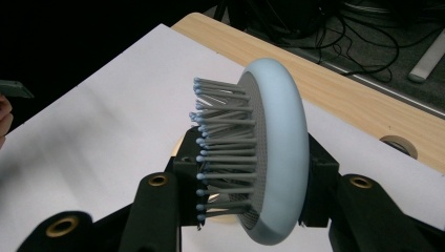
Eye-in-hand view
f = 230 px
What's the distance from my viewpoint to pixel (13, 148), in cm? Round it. 44
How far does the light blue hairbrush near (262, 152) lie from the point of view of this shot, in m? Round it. 0.07
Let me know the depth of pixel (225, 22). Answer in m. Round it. 1.63
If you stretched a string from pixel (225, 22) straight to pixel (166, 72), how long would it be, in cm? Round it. 133
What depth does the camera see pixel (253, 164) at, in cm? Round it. 8
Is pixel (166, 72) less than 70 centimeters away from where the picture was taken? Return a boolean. true
